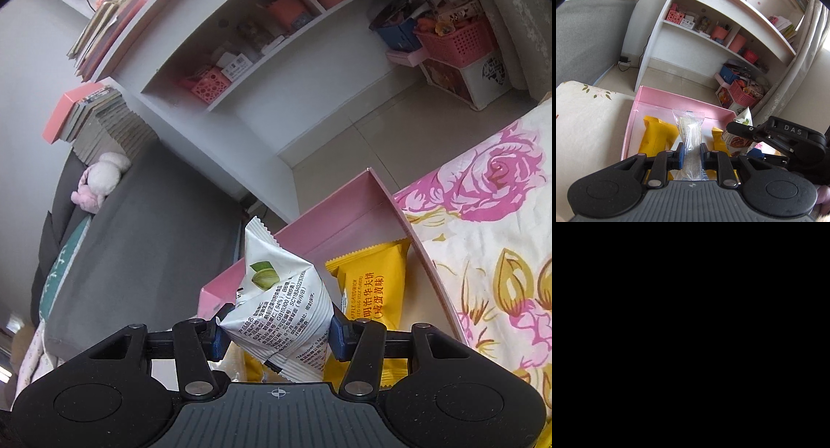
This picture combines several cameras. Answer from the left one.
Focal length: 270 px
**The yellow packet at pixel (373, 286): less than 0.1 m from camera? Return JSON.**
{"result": false}

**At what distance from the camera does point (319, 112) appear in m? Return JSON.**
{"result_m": 1.008}

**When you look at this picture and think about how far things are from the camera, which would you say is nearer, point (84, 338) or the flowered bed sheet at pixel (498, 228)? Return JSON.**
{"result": "flowered bed sheet at pixel (498, 228)"}

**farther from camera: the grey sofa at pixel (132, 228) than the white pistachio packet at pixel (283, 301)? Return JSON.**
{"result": true}

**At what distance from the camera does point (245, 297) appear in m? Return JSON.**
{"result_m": 0.125}

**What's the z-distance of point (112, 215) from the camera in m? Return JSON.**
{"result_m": 0.610}

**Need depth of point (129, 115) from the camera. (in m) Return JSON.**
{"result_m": 0.850}

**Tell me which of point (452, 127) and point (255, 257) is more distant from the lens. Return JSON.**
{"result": "point (452, 127)"}

